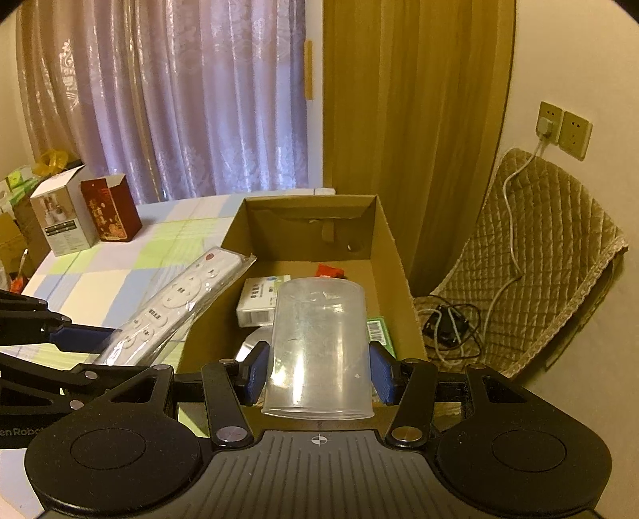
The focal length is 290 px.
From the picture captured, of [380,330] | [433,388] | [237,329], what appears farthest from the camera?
[237,329]

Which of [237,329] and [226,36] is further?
[226,36]

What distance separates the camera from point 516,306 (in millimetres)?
573

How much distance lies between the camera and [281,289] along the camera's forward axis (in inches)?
5.73

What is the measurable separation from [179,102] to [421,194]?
49.56 inches

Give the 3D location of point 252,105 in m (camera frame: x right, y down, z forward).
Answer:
(-0.322, -0.850, 1.285)

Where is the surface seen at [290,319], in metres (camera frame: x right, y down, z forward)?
(-0.012, 0.019, 0.135)

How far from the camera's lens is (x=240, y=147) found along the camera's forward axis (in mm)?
1433

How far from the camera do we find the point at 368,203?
447 millimetres

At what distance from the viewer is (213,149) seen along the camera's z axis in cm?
144.0

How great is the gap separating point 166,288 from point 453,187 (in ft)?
2.663

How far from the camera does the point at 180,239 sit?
59.2 centimetres

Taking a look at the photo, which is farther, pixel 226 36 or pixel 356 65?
pixel 226 36

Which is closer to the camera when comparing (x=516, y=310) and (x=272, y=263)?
(x=272, y=263)

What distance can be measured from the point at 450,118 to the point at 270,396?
775 mm

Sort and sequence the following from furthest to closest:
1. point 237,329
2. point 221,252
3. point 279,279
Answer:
point 279,279 > point 237,329 > point 221,252

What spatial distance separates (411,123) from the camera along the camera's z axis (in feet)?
2.106

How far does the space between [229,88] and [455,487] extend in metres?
1.589

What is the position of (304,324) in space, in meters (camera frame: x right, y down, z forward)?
(-0.006, 0.021, 0.133)

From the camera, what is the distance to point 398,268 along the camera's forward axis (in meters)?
0.321

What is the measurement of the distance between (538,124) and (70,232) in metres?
1.139

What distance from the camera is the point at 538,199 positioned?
0.505 m

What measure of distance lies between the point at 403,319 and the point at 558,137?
58.4 centimetres
